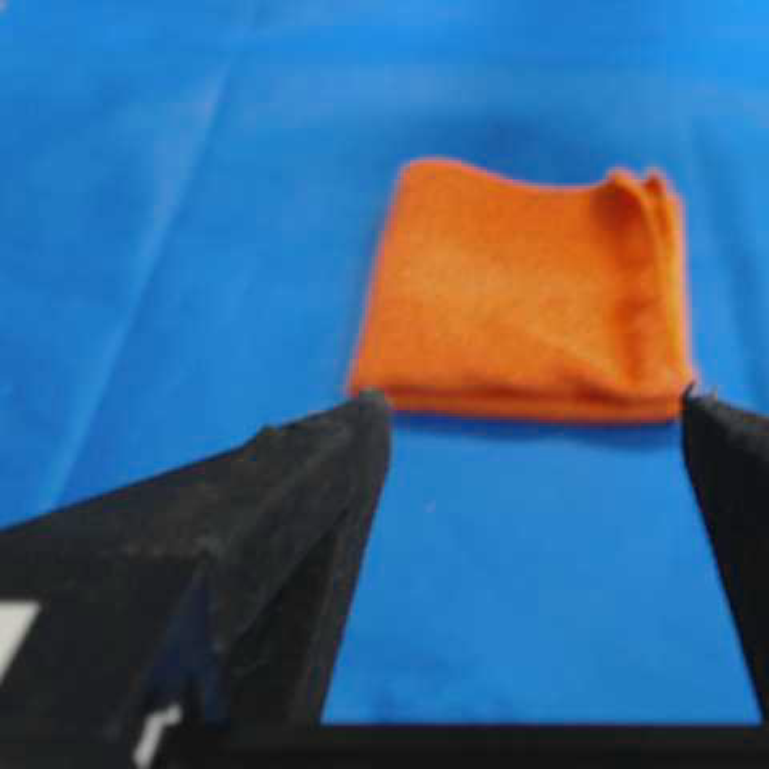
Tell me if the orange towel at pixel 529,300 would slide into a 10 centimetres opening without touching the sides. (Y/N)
N
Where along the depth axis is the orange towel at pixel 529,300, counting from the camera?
Around 45.5 centimetres.
